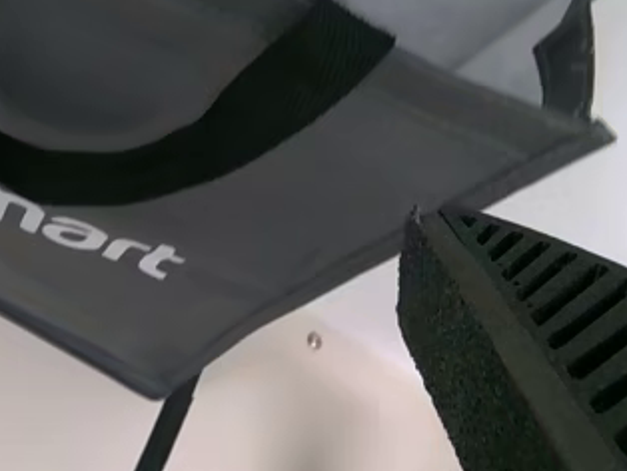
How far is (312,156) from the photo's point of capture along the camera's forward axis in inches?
11.32

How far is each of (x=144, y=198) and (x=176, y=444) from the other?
31.3cm

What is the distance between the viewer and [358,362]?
676 millimetres

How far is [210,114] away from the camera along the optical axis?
0.872ft

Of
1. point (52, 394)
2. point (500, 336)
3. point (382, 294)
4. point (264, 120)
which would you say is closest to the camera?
point (500, 336)

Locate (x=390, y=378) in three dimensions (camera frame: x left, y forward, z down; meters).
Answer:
(-0.062, 0.687, 0.119)

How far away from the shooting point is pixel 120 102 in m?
0.279

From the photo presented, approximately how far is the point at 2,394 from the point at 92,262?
171 millimetres

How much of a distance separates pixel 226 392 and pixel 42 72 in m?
0.373

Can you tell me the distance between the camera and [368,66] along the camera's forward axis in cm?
22.6

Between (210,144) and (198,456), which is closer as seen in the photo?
(210,144)

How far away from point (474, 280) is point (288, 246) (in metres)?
0.255

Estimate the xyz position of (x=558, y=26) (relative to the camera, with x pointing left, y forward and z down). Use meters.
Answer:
(-0.101, 0.340, -0.087)

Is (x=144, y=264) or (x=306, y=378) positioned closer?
(x=144, y=264)

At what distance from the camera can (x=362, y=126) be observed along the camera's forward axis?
26.9 centimetres

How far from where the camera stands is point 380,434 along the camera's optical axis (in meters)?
0.659

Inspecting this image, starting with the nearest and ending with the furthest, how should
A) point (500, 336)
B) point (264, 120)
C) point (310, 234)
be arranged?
1. point (500, 336)
2. point (264, 120)
3. point (310, 234)

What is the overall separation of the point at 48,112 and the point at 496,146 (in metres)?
0.164

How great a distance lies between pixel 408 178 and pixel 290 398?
0.368 meters

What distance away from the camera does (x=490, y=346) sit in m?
0.089

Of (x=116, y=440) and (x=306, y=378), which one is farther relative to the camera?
(x=306, y=378)

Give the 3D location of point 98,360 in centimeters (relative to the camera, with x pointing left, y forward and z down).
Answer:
(14.9, 53.8, 8.7)

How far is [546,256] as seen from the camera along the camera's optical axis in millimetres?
101
